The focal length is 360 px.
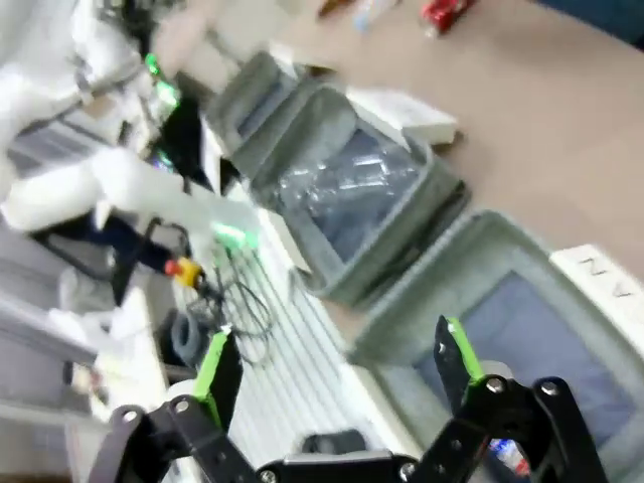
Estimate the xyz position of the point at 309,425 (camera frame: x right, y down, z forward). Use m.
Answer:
(-0.025, 0.345, 0.658)

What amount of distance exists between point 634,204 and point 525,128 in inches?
6.77

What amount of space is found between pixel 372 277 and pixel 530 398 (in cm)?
34.2

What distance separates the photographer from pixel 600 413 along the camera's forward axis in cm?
25.5

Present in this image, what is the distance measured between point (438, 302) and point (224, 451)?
343 millimetres

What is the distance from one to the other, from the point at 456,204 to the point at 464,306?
12.7 centimetres

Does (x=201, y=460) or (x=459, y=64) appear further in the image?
(x=459, y=64)

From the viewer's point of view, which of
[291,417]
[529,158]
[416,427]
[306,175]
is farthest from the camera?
[291,417]

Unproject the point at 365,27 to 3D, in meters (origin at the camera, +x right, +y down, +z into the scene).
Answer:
(0.092, -0.466, 0.674)

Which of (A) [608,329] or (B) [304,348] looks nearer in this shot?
(A) [608,329]

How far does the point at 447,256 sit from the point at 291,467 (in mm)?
305

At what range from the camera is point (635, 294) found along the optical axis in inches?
9.33

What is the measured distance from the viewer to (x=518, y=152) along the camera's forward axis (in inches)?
15.78

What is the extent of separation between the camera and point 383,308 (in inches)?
14.06

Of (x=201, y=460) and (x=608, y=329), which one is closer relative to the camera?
(x=201, y=460)

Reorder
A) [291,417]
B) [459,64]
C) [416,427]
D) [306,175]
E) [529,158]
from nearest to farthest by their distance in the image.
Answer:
[416,427], [529,158], [459,64], [306,175], [291,417]

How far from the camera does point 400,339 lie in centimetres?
40.4

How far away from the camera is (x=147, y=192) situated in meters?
0.734

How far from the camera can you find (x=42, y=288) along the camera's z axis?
2594 mm

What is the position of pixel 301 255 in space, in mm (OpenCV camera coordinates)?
(-30, 10, 531)

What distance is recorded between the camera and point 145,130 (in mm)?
1639

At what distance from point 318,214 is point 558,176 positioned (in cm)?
36.1

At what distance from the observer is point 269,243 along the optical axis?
523 millimetres
